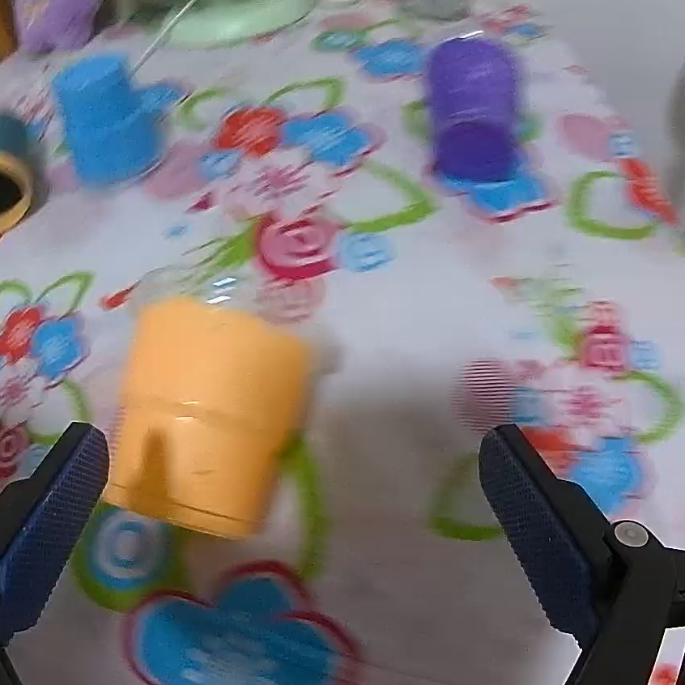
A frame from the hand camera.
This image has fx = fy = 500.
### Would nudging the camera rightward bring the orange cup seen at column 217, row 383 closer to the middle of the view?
no

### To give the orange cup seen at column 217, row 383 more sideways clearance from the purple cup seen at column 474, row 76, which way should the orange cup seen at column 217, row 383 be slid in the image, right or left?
left

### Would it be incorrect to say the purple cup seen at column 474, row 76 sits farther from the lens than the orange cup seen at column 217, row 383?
no

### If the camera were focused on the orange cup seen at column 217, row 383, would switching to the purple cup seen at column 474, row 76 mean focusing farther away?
yes

